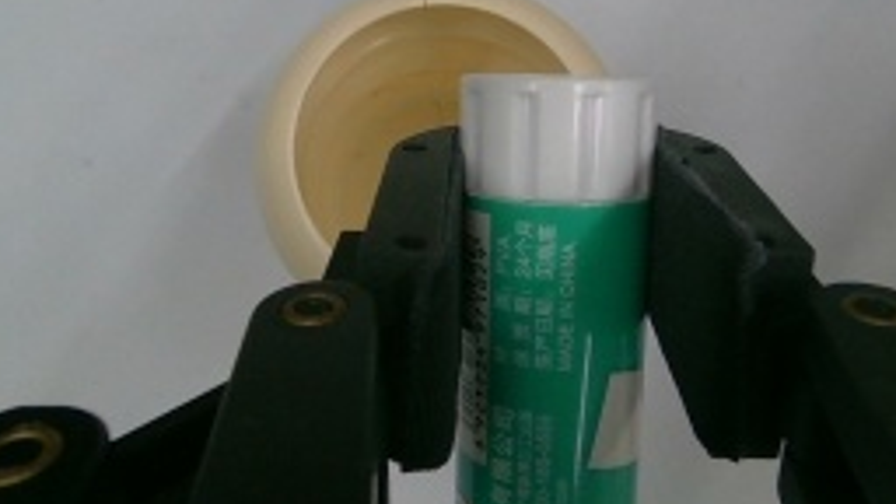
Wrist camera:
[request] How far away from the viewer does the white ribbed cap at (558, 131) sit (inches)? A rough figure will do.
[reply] around 4 in
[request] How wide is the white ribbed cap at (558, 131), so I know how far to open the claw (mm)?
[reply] around 15 mm
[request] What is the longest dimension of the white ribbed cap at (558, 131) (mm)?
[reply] around 24 mm
